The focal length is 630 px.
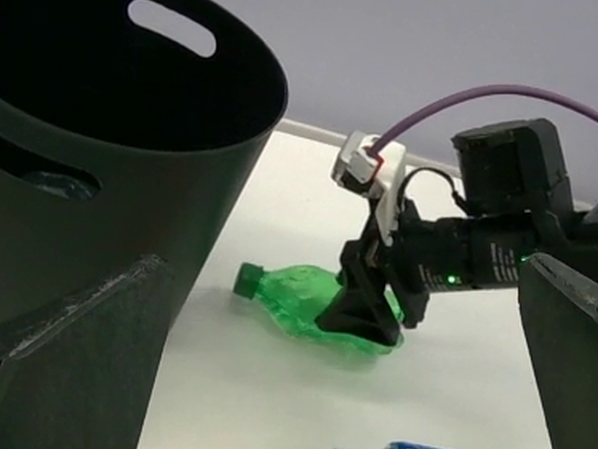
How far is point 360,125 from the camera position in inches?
34.26

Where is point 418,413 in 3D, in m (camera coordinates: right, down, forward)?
(0.109, 0.172, 0.570)

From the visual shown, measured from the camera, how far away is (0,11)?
39.5 centimetres

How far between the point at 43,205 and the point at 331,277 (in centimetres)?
31.1

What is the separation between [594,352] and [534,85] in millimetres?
828

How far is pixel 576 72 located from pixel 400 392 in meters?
0.54

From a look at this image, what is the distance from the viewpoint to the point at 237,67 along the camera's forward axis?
43.2cm

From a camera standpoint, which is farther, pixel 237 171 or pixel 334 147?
pixel 334 147

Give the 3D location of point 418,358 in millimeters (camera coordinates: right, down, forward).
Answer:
(119, 133, 618)

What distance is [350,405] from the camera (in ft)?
1.81

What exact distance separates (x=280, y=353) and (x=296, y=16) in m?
0.41

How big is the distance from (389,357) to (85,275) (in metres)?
0.34

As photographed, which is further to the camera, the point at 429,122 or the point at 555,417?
the point at 429,122

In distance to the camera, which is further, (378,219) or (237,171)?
(378,219)

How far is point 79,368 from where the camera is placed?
0.11m

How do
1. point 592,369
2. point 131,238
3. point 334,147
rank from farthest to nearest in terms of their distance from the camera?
point 334,147, point 131,238, point 592,369

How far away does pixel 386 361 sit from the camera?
0.60 meters

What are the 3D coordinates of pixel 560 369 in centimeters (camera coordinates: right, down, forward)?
(5.0, 2.8, 11.7)

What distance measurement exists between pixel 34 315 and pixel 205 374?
42.3 centimetres

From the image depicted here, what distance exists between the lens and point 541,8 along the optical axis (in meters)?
0.76

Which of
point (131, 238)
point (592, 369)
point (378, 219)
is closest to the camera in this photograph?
point (592, 369)

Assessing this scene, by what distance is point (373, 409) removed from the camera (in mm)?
555

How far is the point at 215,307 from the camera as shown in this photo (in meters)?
0.57
